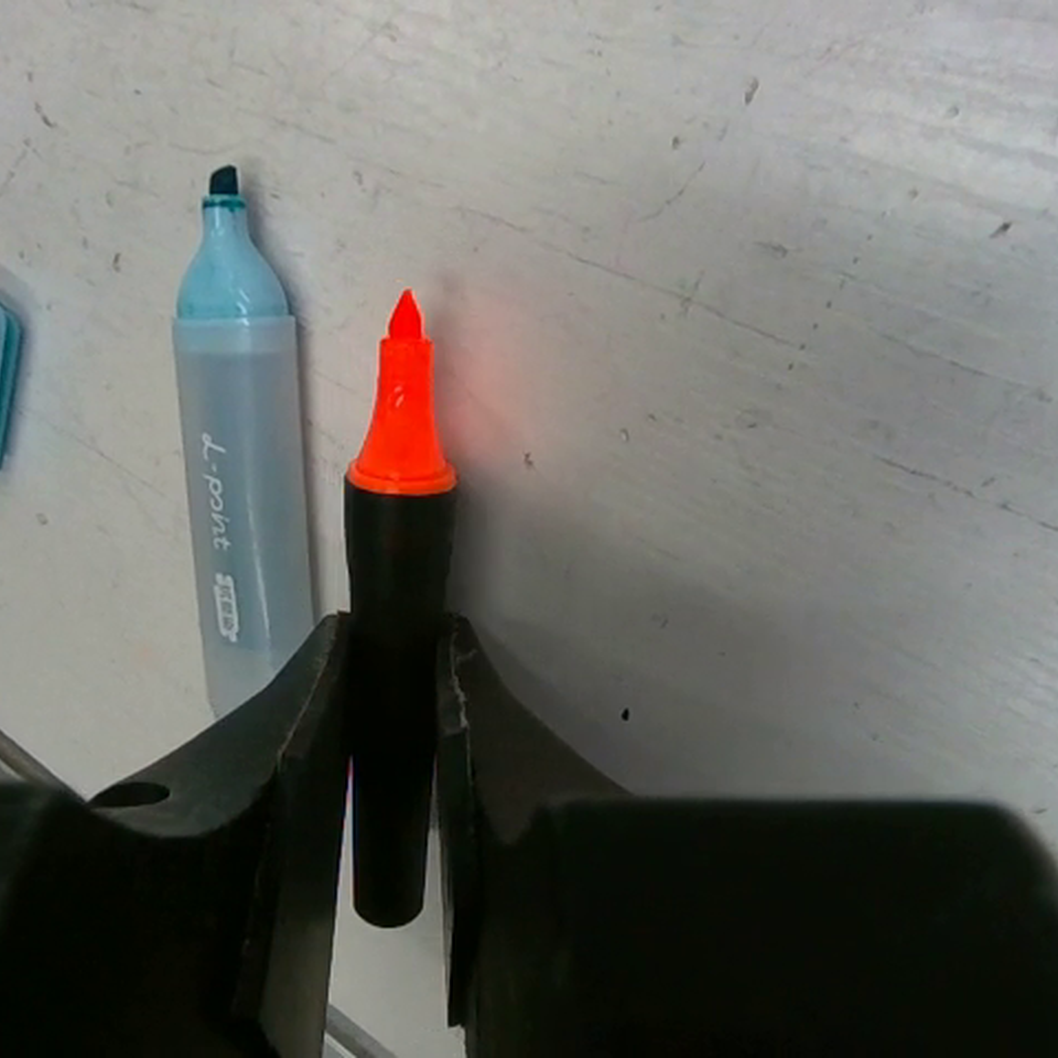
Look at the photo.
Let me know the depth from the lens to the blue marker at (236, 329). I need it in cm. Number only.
14.3
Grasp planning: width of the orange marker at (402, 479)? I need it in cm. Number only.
1.5
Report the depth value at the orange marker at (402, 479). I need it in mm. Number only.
126
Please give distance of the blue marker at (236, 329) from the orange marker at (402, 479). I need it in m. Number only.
0.042
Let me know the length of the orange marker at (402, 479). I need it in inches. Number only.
4.0
